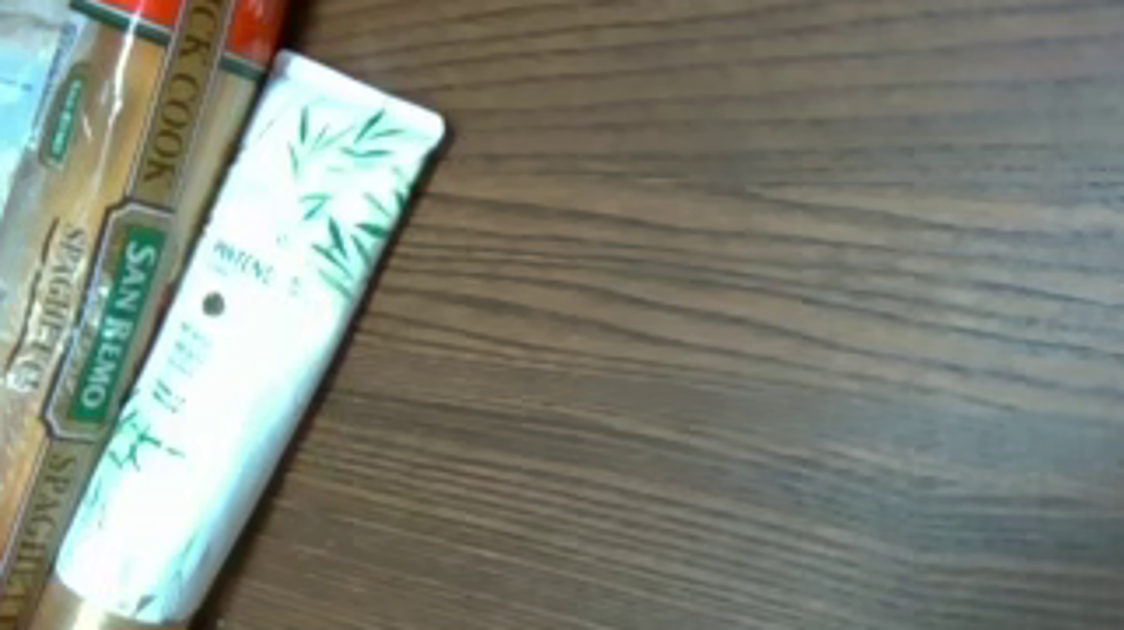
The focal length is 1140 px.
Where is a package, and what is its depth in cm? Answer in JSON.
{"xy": [341, 145], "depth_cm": 35.8}
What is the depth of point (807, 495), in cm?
31.3
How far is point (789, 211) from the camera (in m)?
0.32
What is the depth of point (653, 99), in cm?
33.2
